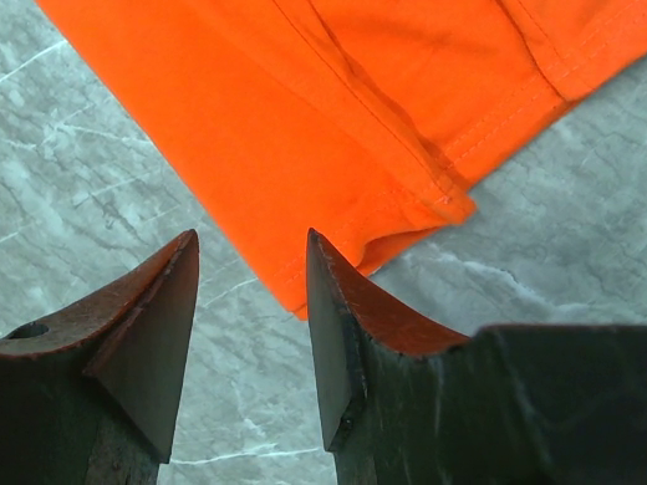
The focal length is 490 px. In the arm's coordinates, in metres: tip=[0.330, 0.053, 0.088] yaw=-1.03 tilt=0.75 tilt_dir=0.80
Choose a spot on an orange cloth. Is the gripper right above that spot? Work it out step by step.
Orange cloth: at (334, 55)
Where the gripper would land: (293, 203)
Gap right in the picture: about 0.017 m
Gap up in the picture: about 0.062 m
Picture right, in the arm's axes = (cos(yaw), sin(yaw)) = (cos(-1.03), sin(-1.03)) = (0.515, -0.857)
Picture up, in the arm's axes = (-sin(yaw), cos(yaw)) = (0.857, 0.515)
Move = gap right * picture right + gap up * picture up = 0.017 * (0.515, -0.857) + 0.062 * (0.857, 0.515) = (0.062, 0.017) m
Goal = tip + move = (0.330, 0.053) + (0.062, 0.017) = (0.392, 0.070) m
Length of the move = sqrt(0.062^2 + 0.017^2) = 0.064 m
Lined up (within 0.02 m)? 0.064 >= 0.02, so no
